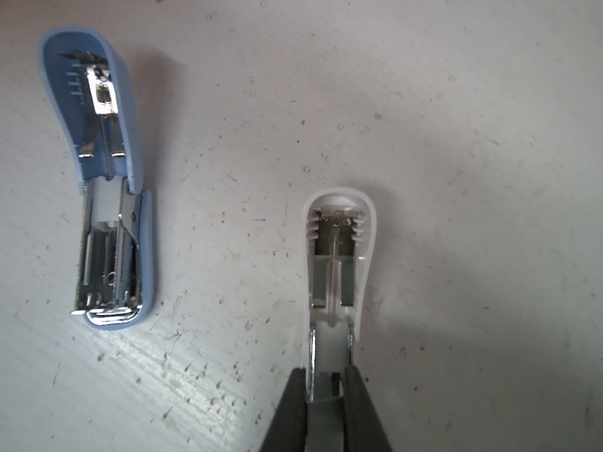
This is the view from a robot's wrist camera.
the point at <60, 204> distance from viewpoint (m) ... 0.142
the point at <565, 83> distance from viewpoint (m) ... 0.150
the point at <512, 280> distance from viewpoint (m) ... 0.131
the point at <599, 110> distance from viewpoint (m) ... 0.147
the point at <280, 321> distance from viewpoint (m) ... 0.130
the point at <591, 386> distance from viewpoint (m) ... 0.121
